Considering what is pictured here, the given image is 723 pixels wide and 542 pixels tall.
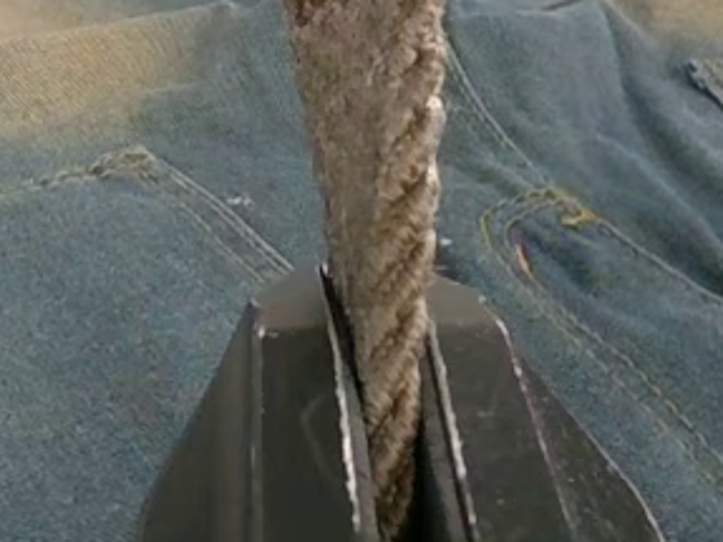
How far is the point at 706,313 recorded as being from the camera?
8.77 inches

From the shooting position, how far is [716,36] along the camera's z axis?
357mm

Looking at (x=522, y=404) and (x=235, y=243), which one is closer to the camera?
(x=522, y=404)

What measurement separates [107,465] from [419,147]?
0.12 meters

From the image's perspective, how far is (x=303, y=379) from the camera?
6.9cm

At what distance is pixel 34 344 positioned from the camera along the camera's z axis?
0.20m

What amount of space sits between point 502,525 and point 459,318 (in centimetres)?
1.9

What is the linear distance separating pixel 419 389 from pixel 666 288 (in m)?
0.17

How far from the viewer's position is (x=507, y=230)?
24.2cm

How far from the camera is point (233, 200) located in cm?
24.5

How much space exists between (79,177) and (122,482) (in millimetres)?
98

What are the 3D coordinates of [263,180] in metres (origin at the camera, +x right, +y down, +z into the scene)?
(-0.026, -0.023, 0.253)

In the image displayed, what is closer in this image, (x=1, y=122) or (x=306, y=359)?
(x=306, y=359)

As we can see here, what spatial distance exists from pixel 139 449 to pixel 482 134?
0.14 metres

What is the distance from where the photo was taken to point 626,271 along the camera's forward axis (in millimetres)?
235

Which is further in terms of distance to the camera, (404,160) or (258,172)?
(258,172)

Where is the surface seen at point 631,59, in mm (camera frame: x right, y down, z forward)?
(88, -70, 332)

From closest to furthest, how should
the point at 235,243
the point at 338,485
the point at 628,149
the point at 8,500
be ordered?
the point at 338,485
the point at 8,500
the point at 235,243
the point at 628,149

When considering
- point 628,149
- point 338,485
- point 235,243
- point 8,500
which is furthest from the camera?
point 628,149

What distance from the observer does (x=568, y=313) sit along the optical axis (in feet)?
0.72

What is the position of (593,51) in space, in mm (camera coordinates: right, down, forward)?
(74, -71, 323)

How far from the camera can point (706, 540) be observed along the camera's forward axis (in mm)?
174
